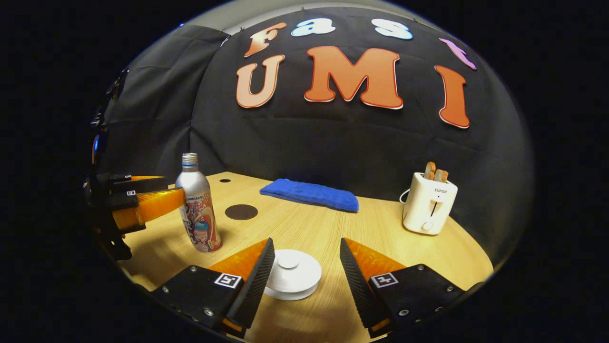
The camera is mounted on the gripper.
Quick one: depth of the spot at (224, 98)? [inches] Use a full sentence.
From the viewpoint of this photo, the spot at (224, 98) is 25in away.
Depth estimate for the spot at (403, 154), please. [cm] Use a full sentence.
From where the picture was taken, the spot at (403, 154) is about 43cm away.
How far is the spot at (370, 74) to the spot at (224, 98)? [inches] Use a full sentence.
In the real scene, the spot at (370, 74) and the spot at (224, 98) are separated by 28in, point to point.
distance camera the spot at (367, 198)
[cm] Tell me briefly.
The spot at (367, 198) appears at a camera distance of 55cm.
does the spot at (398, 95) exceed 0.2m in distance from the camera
Yes.
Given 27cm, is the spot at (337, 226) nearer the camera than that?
No.
